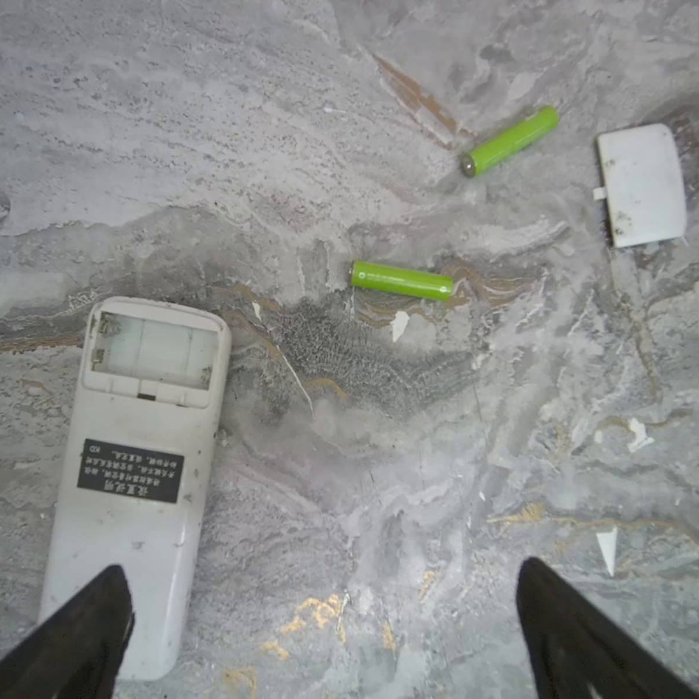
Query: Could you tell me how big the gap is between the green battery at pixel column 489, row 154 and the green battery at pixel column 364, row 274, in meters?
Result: 0.04 meters.
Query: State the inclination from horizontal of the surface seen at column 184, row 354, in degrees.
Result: 4°.
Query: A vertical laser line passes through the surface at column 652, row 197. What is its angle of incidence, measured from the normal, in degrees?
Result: 5°.
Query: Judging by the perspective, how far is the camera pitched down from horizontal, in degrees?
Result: 82°.
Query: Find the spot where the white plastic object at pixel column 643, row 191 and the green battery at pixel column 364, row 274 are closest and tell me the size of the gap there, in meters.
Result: 0.08 meters.
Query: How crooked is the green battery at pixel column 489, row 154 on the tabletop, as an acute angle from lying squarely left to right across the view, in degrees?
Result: 29°.
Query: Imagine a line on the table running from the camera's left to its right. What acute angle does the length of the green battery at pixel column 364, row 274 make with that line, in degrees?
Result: 8°.
